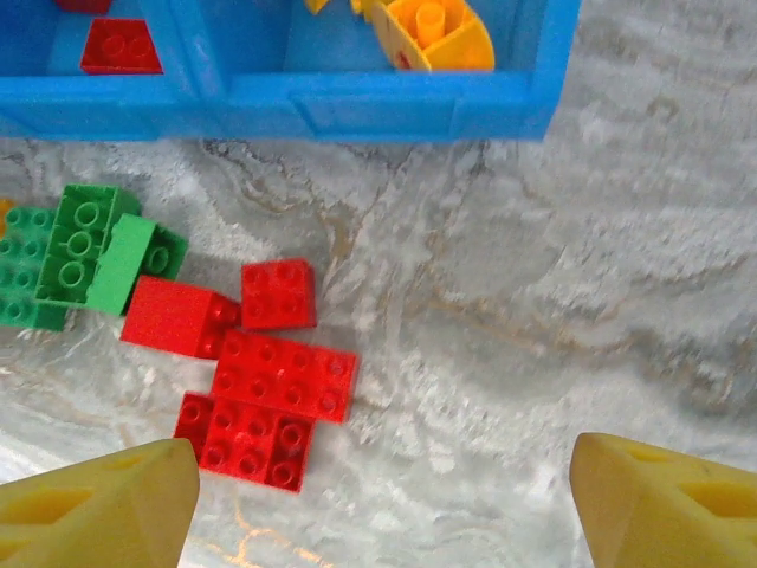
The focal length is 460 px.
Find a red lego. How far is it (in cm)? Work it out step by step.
Position in the image: (178, 318)
Edge pixels: (130, 307), (228, 329)
Size in pixels = √((228 − 130)² + (329 − 307)²) = 100 px
Real size ≈ 4.5 cm
Distance = focal length × real size / size in pixels = 460 × 4.5 / 100 = 20.7 cm
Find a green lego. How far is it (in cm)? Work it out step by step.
Position in the image: (30, 225)
Edge pixels: (33, 208), (33, 328)
Size in pixels = 328 − 208 = 120 px
Real size ≈ 6.3 cm
Distance = focal length × real size / size in pixels = 460 × 6.3 / 120 = 24.1 cm
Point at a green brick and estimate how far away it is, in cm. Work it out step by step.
Position in the image: (143, 247)
Edge pixels: (115, 314), (158, 224)
Size in pixels = √((158 − 115)² + (314 − 224)²) = 100 px
Real size ≈ 4.6 cm
Distance = focal length × real size / size in pixels = 460 × 4.6 / 100 = 21.2 cm
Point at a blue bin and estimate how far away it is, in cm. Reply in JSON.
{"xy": [337, 77], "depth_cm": 19.8}
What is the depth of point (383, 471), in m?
0.213
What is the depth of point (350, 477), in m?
0.215
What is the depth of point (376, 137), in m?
0.225
